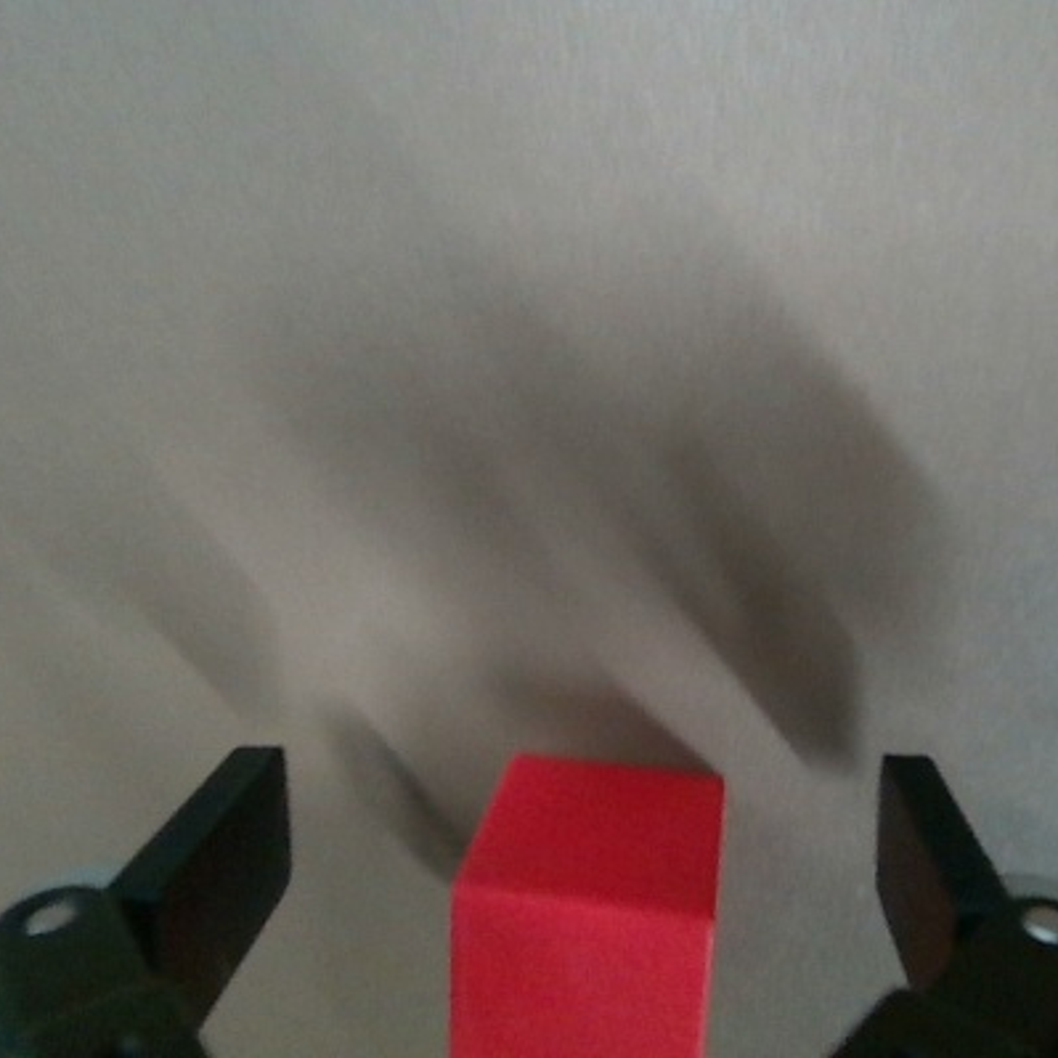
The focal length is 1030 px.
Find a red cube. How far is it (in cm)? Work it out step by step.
Location: (589, 900)
Opposite edges: (451, 905), (714, 910)
Span in the image = √((714 - 451)² + (910 - 905)²) = 263 px
True span ≈ 3.1 cm
Depth = focal length · true span / span in the image = 1030 · 3.1 / 263 = 12.1 cm
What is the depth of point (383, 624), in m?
0.150
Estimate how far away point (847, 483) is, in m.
0.137
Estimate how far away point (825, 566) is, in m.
0.140
